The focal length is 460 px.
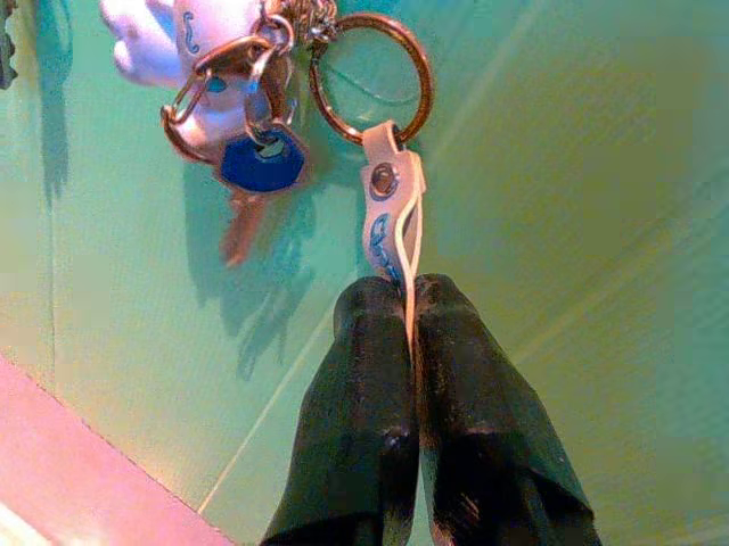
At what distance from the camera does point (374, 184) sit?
0.101m

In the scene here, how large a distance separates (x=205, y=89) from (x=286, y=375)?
0.378 ft

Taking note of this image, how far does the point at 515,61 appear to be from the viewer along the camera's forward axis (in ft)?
0.310

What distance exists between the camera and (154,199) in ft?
0.526

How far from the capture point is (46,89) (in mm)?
156

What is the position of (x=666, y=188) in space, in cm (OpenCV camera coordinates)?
(6.4, -1.7, 9.6)

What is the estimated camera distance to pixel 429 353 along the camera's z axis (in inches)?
2.86

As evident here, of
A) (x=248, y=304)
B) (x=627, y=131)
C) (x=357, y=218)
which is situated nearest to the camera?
(x=627, y=131)

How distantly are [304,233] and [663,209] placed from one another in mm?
91

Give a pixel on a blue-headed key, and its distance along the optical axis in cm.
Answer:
(260, 165), 11.1 cm

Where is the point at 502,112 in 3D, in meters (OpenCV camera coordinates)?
(0.030, -0.034, 0.100)

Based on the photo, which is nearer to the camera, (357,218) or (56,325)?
(357,218)

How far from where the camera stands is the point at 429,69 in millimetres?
98

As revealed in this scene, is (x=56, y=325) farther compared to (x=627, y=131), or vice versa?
(x=56, y=325)

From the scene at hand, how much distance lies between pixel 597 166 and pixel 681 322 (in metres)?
0.045

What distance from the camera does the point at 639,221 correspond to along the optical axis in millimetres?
101

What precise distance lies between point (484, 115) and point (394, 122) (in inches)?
0.81

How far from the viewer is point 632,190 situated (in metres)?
0.099
